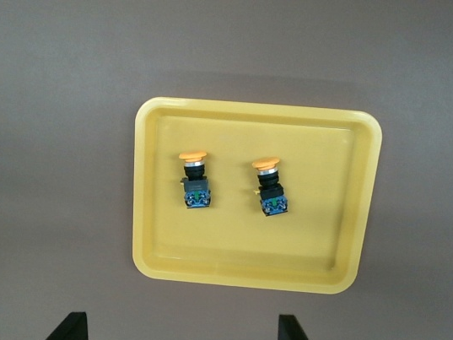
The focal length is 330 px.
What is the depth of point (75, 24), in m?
0.447
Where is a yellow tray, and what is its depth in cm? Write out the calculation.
Pixel: (305, 248)
Opposite edges: (134, 187), (369, 204)
Size in the image = √((369 − 134)² + (204 − 187)²) = 236 px
Real size ≈ 33.1 cm
Distance = focal length × real size / size in the image = 330 × 33.1 / 236 = 46.3 cm
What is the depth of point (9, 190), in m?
0.507
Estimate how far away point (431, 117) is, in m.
0.446
